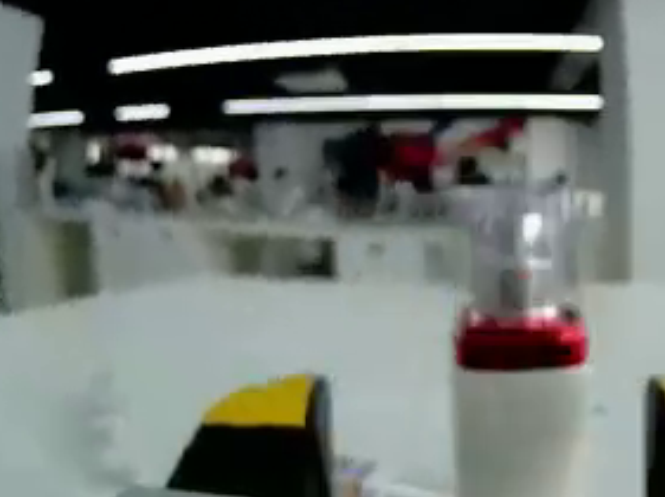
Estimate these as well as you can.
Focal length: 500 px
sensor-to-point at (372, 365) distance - 509 mm
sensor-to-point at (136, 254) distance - 2867 mm
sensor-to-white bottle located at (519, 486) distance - 127 mm
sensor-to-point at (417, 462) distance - 303 mm
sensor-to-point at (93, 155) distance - 4971 mm
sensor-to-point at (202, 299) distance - 843 mm
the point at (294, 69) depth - 5073 mm
